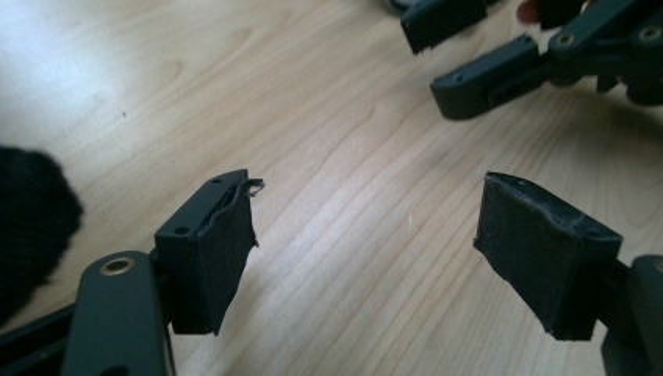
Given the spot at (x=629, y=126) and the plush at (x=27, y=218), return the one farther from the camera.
The spot at (x=629, y=126).
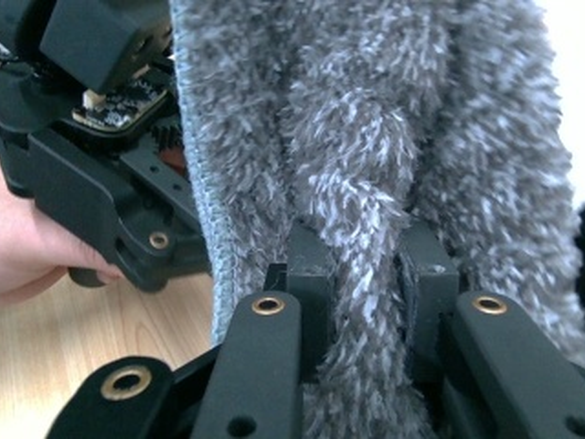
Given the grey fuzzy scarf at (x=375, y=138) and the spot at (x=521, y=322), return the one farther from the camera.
The grey fuzzy scarf at (x=375, y=138).
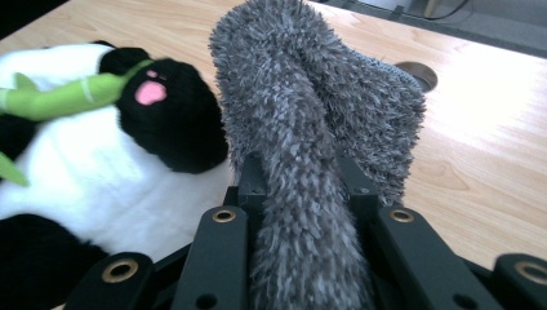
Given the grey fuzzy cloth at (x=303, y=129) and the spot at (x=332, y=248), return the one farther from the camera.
The grey fuzzy cloth at (x=303, y=129).
